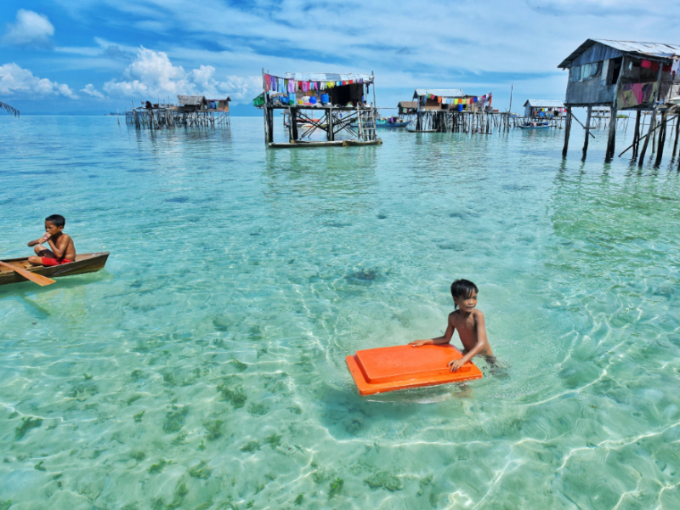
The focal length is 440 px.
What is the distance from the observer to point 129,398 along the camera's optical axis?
4382 mm

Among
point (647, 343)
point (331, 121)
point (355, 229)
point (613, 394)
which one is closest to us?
point (613, 394)

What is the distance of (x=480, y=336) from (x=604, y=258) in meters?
5.02

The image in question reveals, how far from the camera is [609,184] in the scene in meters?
15.7

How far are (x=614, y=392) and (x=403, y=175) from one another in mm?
16091

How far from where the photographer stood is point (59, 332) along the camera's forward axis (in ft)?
18.8

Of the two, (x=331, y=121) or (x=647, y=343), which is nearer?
(x=647, y=343)

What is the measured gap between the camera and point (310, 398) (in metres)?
4.32

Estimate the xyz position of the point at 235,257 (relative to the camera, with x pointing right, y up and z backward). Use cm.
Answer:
(-196, -4, -845)

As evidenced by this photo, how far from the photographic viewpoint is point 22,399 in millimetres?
4420

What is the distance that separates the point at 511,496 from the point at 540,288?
414 centimetres

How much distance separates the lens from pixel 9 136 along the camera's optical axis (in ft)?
176

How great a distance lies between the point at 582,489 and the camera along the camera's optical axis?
3129 mm

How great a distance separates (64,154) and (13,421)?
1290 inches

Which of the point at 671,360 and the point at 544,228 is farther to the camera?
the point at 544,228

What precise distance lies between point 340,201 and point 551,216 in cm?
613

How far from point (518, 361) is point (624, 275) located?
3.56 m

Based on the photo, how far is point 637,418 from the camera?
148 inches

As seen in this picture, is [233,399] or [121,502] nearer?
[121,502]

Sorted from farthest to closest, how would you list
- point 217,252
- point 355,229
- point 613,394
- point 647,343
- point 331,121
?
point 331,121, point 355,229, point 217,252, point 647,343, point 613,394

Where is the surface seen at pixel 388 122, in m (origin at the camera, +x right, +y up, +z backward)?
(8.24, 22.33, -73.01)

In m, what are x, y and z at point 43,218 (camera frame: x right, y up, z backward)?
(-7.80, 0.96, -12.15)

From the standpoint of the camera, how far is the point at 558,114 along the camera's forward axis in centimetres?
6775
